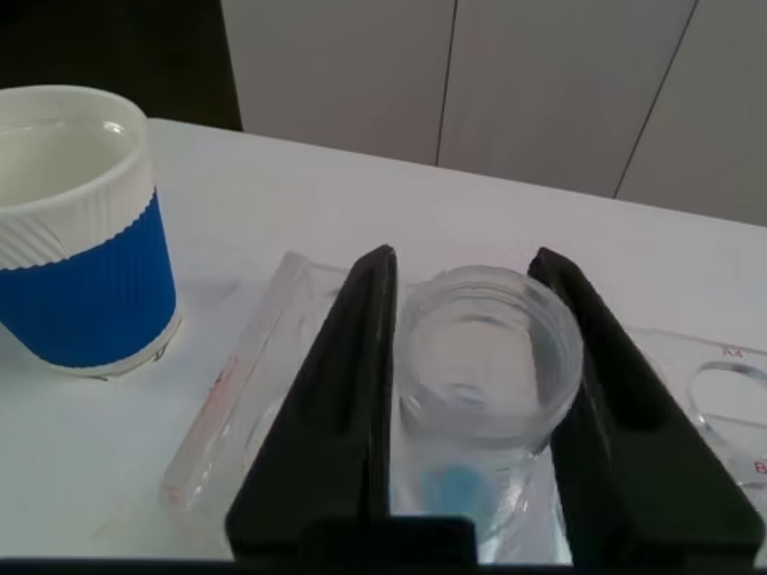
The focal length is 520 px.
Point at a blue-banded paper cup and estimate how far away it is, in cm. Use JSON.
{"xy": [45, 224], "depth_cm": 14.4}
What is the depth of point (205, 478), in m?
0.177
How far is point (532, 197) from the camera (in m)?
0.297
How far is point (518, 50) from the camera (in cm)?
79.9
